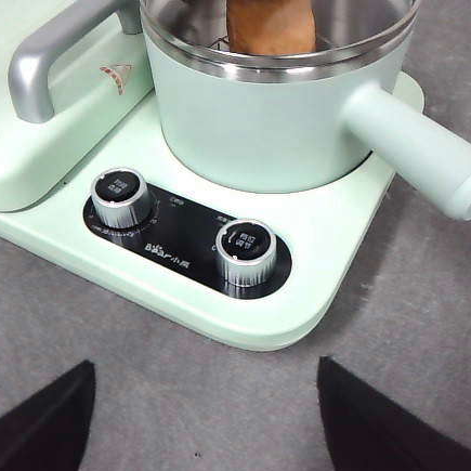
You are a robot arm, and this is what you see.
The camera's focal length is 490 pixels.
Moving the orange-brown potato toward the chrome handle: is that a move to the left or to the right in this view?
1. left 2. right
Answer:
1. left
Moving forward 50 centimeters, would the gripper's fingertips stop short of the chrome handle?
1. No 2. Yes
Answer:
1. No
